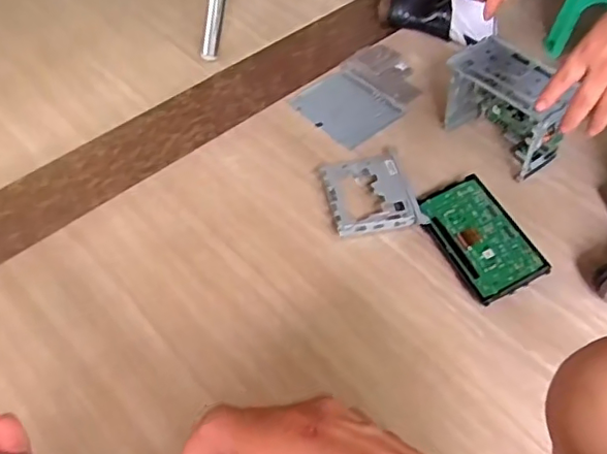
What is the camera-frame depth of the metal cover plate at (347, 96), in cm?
118.2
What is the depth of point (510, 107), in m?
0.99
